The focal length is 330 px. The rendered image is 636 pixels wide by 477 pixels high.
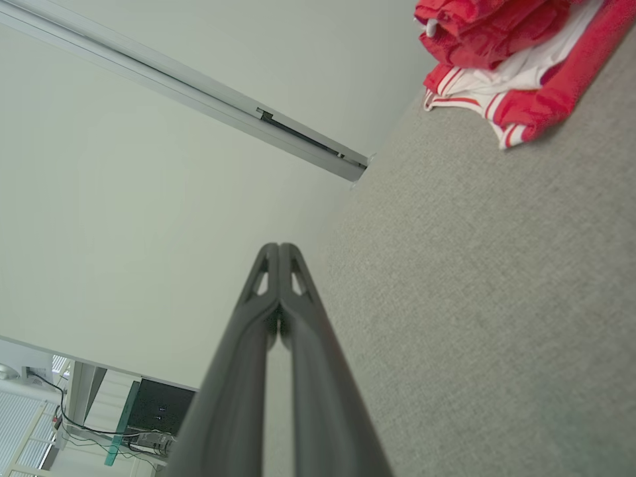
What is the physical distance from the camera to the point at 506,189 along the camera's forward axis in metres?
0.21

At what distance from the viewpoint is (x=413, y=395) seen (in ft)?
0.69

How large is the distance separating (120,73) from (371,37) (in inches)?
18.31

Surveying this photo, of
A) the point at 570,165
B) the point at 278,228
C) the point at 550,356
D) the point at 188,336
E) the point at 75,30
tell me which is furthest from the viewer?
the point at 188,336

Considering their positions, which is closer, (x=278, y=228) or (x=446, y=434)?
(x=446, y=434)

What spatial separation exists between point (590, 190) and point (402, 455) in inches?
6.96

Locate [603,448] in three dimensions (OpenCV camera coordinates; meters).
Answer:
(0.108, 0.080, 0.128)

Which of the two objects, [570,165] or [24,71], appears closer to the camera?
[570,165]

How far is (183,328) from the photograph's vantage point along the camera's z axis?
994 mm

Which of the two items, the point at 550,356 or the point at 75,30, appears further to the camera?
the point at 75,30

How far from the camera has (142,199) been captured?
0.72m

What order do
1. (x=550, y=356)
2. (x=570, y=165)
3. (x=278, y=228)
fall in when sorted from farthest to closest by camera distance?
(x=278, y=228) → (x=570, y=165) → (x=550, y=356)

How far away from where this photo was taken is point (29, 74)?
1.782 feet

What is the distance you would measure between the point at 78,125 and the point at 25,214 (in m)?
0.30

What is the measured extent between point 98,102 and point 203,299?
56.5 cm

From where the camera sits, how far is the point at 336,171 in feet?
2.38

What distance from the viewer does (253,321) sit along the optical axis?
0.07 meters

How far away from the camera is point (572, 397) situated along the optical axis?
0.466 feet

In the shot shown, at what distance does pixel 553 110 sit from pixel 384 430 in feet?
0.71

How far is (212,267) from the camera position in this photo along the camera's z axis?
85.2 centimetres

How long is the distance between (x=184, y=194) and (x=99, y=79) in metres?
0.28

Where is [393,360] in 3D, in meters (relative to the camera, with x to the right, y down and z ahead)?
(0.052, 0.085, 0.233)

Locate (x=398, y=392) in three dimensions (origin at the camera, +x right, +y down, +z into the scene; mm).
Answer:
(52, 101, 220)
